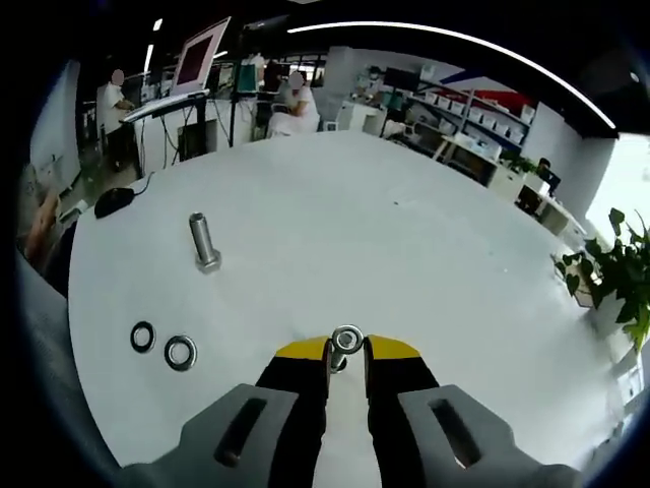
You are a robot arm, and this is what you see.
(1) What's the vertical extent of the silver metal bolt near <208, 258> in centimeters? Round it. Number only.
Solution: 7
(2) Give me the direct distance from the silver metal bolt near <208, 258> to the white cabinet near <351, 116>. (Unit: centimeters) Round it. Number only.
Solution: 336
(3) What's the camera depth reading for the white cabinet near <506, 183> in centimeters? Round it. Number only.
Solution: 197
